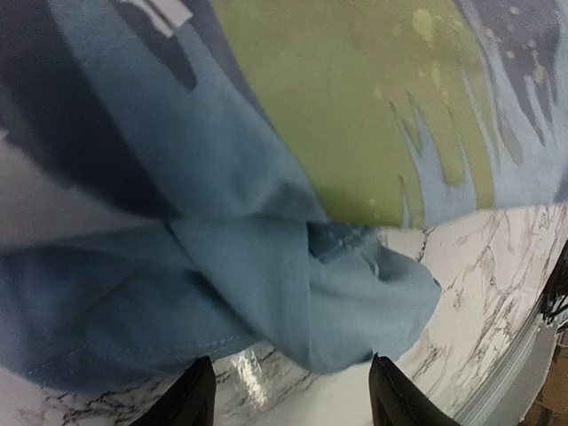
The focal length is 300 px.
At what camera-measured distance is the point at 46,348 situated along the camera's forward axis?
6.5 cm

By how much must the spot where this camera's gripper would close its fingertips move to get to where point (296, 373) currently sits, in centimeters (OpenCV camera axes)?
(0.2, 1.4, 2.6)

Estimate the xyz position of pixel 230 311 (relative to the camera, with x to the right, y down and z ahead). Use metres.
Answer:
(-0.020, 0.032, 0.099)

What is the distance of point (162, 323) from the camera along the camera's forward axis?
8.7 centimetres

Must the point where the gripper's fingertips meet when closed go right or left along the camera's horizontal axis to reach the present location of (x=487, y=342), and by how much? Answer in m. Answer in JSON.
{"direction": "right", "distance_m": 0.186}

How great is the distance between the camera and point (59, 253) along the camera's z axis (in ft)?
0.22

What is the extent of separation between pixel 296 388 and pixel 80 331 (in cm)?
9.3

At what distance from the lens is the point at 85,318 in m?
0.07

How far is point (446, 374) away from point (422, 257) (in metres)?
0.12

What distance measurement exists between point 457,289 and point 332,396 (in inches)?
4.34

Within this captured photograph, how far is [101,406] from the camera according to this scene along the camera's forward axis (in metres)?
0.08

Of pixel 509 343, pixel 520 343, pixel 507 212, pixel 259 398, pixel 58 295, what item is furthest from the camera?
pixel 520 343

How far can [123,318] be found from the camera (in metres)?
0.08

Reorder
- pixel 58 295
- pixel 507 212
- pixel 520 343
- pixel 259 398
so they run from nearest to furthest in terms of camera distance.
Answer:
1. pixel 58 295
2. pixel 259 398
3. pixel 507 212
4. pixel 520 343

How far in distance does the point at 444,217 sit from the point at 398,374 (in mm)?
52

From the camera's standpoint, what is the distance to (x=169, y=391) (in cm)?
6.9

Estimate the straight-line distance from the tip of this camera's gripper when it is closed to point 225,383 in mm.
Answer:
30

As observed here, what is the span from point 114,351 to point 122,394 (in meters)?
0.02

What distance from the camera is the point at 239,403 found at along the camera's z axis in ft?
0.35

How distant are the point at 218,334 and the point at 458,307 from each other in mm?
167

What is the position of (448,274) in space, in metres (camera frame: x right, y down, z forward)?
(0.100, 0.035, 0.168)

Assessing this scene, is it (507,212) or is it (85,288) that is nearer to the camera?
(85,288)

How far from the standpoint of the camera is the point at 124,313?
80 mm

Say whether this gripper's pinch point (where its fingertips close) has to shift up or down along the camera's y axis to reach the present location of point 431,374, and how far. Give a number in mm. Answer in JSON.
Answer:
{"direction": "down", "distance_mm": 57}

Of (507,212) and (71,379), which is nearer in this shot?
(71,379)

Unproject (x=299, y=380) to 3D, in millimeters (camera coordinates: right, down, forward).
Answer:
(4, 72, 120)
